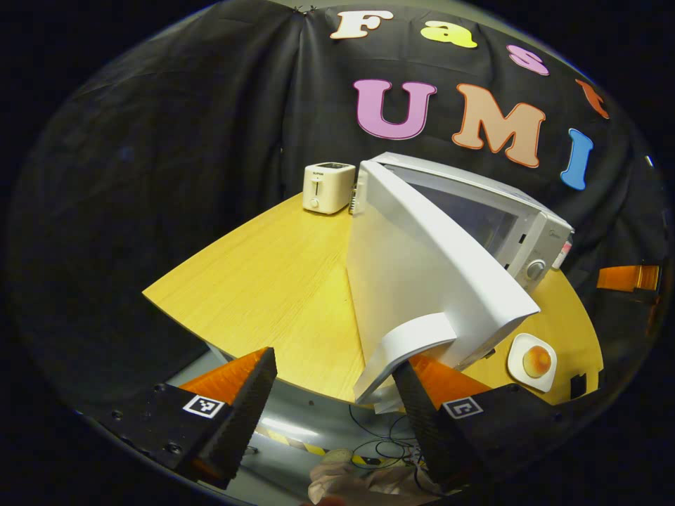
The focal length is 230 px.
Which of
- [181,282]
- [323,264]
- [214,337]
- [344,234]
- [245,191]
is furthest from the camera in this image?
[245,191]

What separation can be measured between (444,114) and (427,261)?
29.10 inches

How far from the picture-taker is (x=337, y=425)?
2.194 feet

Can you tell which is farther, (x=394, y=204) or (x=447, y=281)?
(x=394, y=204)

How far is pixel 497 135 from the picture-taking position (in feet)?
1.648

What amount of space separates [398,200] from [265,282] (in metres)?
0.302

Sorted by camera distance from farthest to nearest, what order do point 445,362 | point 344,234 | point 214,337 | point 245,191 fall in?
point 245,191 > point 344,234 > point 214,337 > point 445,362

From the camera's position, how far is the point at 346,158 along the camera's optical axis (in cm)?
80.6

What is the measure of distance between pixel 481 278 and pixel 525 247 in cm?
34.6

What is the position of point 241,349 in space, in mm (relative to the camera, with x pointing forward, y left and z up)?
(263, 133, -152)

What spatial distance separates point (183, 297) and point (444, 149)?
2.817ft

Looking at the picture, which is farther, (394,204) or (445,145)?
(445,145)

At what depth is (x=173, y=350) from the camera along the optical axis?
2.088 ft

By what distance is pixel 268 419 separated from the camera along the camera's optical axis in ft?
2.105

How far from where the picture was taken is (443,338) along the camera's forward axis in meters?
0.101

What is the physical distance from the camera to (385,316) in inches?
8.19

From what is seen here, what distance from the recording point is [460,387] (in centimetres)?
8.0

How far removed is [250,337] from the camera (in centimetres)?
28.5

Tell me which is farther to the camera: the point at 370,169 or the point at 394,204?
the point at 370,169

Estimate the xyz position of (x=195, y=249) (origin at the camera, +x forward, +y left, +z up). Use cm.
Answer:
(63.0, 46.7, 1.3)

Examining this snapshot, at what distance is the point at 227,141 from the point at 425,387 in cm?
82.0

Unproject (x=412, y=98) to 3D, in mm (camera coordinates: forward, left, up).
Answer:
(565, -258, 605)

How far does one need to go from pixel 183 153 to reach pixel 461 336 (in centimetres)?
73.4
